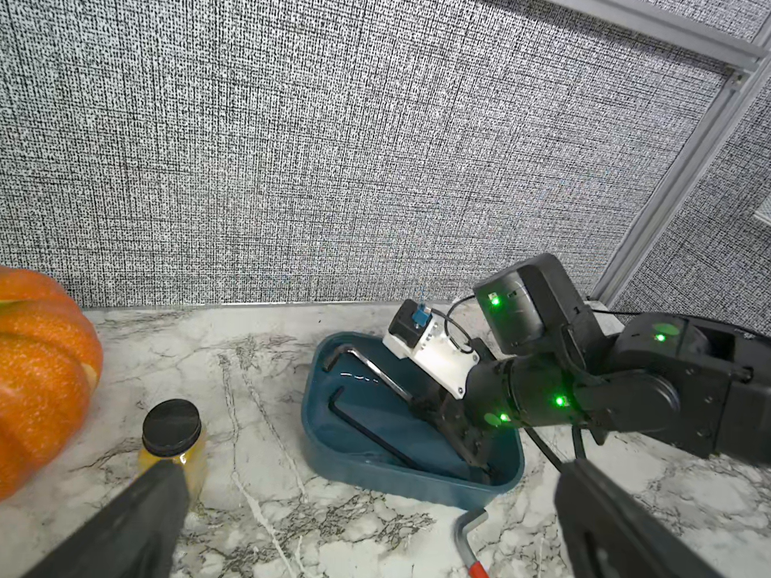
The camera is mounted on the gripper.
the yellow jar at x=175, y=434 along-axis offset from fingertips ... 154 mm
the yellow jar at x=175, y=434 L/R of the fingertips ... Left
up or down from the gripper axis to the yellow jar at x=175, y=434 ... Down
